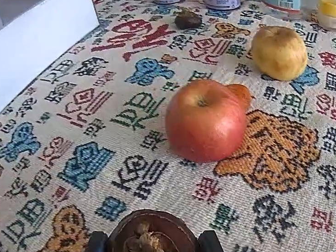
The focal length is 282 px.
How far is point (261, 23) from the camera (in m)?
0.380
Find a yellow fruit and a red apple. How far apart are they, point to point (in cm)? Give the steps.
Yellow fruit: pixel (279, 53), depth ≈ 25.4 cm
Red apple: pixel (205, 120), depth ≈ 20.0 cm
Difference in the image plane ≈ 12.7 cm
Depth difference = 25.4 − 20.0 = 5.4 cm
Straight-line distance = √(difference in the image plane² + depth difference²) = √(12.7² + 5.4²) = 13.8 cm
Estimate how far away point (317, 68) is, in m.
0.292
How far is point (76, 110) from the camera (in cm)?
31.7
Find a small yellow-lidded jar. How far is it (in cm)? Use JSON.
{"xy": [332, 12], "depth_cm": 32.3}
